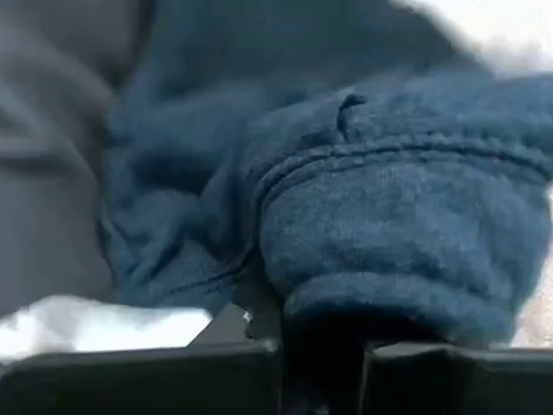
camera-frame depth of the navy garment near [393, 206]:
94 mm
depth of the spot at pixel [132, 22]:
163 mm
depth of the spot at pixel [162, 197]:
159 mm
